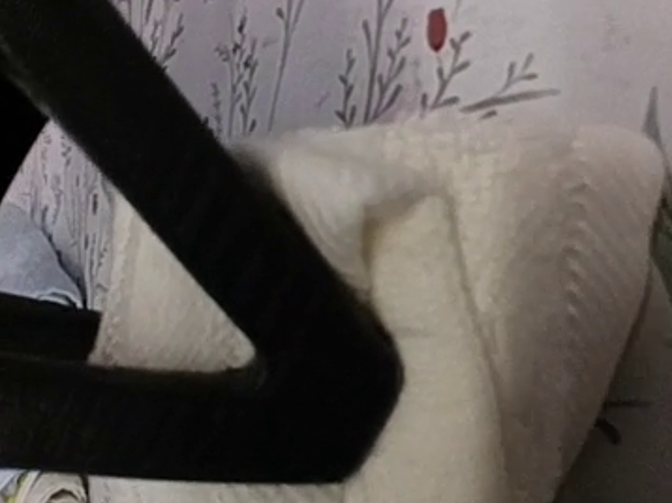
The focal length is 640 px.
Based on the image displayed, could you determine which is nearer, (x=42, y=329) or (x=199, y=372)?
(x=199, y=372)

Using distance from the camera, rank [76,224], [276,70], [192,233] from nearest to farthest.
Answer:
[192,233], [276,70], [76,224]

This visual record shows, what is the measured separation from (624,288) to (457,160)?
0.092 ft

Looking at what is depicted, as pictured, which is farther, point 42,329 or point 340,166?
point 42,329

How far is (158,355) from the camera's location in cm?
6.7

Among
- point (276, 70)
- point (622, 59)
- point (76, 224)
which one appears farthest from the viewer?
point (76, 224)

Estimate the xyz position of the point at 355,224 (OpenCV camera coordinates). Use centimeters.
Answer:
(0.2, -0.3, 6.3)

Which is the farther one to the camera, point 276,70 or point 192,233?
point 276,70

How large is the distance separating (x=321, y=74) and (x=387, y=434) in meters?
0.10

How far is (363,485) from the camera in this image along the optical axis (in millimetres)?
66

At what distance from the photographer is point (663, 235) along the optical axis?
7.4 centimetres

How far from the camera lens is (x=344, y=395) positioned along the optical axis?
0.06 m

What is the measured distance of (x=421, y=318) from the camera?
65 millimetres

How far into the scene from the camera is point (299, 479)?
2.51 inches

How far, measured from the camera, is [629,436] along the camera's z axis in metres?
0.08

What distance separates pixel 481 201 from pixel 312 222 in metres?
0.02

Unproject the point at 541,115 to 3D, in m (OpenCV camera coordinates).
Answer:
(0.031, -0.020, 0.091)

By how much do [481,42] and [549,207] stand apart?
0.04 metres

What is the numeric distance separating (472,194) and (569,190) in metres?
0.01

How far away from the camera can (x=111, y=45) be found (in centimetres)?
5.0

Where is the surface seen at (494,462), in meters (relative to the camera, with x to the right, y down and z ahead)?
(0.017, 0.022, 0.064)

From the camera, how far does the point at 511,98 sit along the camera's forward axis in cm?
9.5

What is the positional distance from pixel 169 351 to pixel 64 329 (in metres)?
0.03
